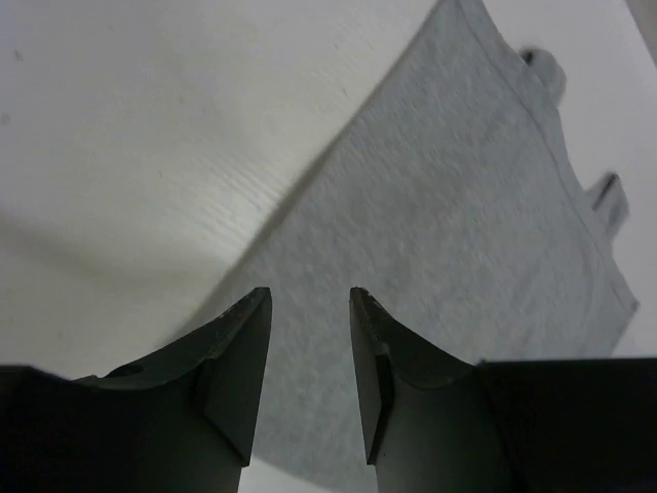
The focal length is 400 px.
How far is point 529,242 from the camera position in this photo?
319 mm

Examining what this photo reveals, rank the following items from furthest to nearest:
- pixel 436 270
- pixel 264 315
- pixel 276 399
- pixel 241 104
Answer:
pixel 436 270
pixel 276 399
pixel 241 104
pixel 264 315

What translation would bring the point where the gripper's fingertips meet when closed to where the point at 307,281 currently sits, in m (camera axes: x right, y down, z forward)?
(-0.003, 0.000, 0.073)

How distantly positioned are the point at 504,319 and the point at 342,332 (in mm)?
153

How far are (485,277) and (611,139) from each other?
0.202 m

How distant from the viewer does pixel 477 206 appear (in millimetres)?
284

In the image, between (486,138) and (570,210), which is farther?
(570,210)

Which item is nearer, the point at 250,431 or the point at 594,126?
the point at 250,431

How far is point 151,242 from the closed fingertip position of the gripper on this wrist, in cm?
8.1

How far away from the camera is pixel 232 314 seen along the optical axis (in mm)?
113

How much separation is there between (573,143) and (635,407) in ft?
1.218

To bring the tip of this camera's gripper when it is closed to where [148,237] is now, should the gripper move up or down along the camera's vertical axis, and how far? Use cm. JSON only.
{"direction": "up", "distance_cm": 2.3}

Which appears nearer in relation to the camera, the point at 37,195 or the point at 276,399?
the point at 37,195

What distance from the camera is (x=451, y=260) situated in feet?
0.907

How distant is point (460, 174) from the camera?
0.891 ft

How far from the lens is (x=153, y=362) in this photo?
0.080m

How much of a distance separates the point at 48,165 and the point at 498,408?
0.183 metres

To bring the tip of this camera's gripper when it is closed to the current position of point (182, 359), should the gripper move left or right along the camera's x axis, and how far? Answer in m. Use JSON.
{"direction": "left", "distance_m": 0.023}

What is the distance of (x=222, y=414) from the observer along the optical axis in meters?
0.084

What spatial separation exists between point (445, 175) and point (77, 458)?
258 mm

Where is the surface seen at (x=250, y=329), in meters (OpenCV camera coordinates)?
(-0.020, 0.022, 0.115)

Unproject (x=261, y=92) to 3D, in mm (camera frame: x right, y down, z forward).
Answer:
(-29, -79, 197)

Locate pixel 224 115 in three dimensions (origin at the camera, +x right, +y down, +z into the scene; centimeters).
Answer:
(-4.6, -6.5, 19.0)

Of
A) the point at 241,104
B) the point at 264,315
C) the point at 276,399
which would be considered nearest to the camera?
the point at 264,315

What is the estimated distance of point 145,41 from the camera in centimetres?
17.0

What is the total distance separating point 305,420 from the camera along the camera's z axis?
0.233 metres

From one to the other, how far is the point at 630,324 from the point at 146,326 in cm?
48.1
